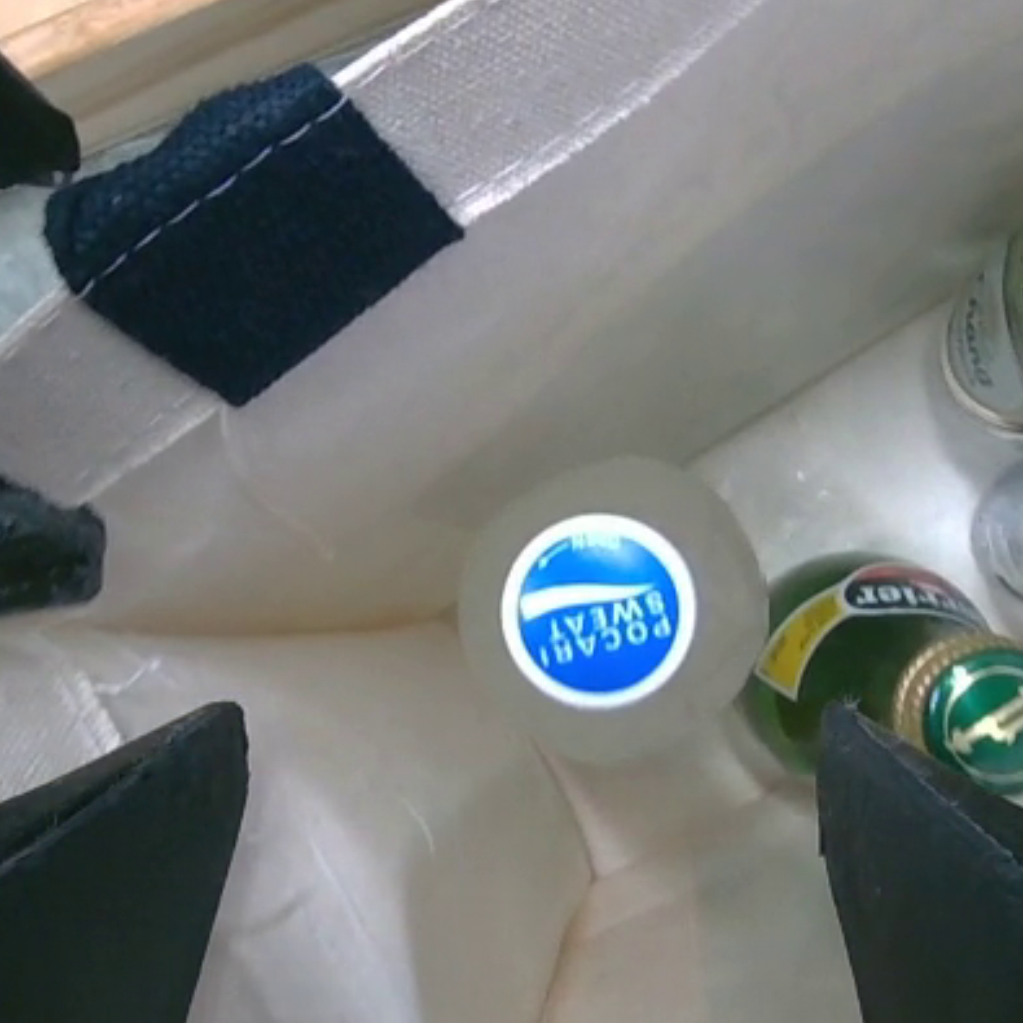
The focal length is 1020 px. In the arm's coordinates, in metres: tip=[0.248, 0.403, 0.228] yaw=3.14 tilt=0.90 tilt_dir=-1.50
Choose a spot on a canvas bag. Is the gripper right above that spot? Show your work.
Canvas bag: at (516, 990)
Where the gripper would land: (531, 725)
Gap right in the picture ~ -0.012 m
Gap up in the picture ~ -0.063 m
Picture right, in the arm's axes = (cos(yaw), sin(yaw)) = (cos(3.14), sin(3.14)) = (-1.000, 0.002)
Picture up, in the arm's axes = (-sin(yaw), cos(yaw)) = (-0.002, -1.000)
Move = gap right * picture right + gap up * picture up = -0.012 * (-1.000, 0.002) + (-0.063) * (-0.002, -1.000) = (0.012, 0.063) m
Target = tip + move = (0.248, 0.403) + (0.012, 0.063) = (0.260, 0.466) m
Length of the move = sqrt(0.012**2 + 0.063**2) = 0.064 m
Lined up (within 0.02 m)? 0.064 >= 0.02, so no
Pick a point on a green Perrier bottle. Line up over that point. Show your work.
Green Perrier bottle: at (871, 633)
Where the gripper would land: (531, 725)
Gap right in the picture ~ 0.064 m
Gap up in the picture ~ 0.013 m
Picture right, in the arm's axes = (cos(yaw), sin(yaw)) = (cos(3.14), sin(3.14)) = (-1.000, 0.002)
Picture up, in the arm's axes = (-sin(yaw), cos(yaw)) = (-0.002, -1.000)
Move = gap right * picture right + gap up * picture up = 0.064 * (-1.000, 0.002) + 0.013 * (-0.002, -1.000) = (-0.064, -0.013) m
Target = tip + move = (0.248, 0.403) + (-0.064, -0.013) = (0.184, 0.390) m
Length of the move = sqrt((-0.064)**2 + (-0.013)**2) = 0.065 m
Lined up already (within 0.02 m)? 0.065 >= 0.02, so no
